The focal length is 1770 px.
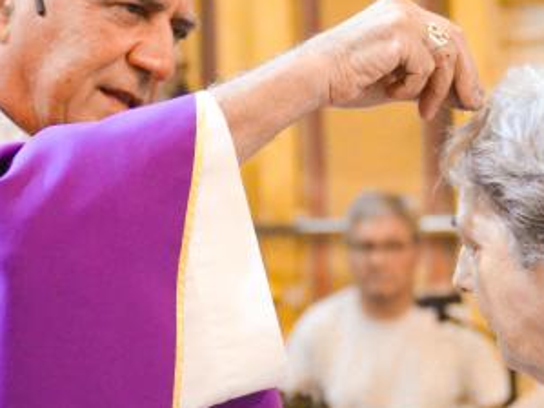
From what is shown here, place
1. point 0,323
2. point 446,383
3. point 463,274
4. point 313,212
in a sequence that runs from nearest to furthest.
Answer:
point 0,323
point 463,274
point 446,383
point 313,212

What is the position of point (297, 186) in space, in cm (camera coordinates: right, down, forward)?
(12, -8, 812)

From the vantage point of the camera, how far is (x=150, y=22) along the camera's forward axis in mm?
2301

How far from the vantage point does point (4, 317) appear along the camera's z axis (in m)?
1.81

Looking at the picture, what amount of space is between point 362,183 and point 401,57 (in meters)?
6.19

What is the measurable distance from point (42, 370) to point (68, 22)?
0.60 metres

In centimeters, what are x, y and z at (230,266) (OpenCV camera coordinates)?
(-5, 7, 194)

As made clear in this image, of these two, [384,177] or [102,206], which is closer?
[102,206]

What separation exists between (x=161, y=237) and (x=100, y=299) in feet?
0.32

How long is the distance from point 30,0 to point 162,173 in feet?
1.57

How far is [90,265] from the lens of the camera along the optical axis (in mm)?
1853

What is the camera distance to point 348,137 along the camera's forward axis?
818 centimetres

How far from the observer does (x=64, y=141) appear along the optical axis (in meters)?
1.89

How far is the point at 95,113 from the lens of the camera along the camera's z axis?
2311mm

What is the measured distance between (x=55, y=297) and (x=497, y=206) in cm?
55

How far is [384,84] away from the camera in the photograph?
81.4 inches

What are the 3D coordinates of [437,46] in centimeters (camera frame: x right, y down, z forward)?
(19, -18, 206)

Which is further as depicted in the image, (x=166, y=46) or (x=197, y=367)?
(x=166, y=46)

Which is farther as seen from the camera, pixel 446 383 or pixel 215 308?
pixel 446 383

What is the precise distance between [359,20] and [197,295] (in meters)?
0.38

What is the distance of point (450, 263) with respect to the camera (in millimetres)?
7804

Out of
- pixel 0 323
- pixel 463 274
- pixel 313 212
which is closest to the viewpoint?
pixel 0 323

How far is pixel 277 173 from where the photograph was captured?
8.07 m
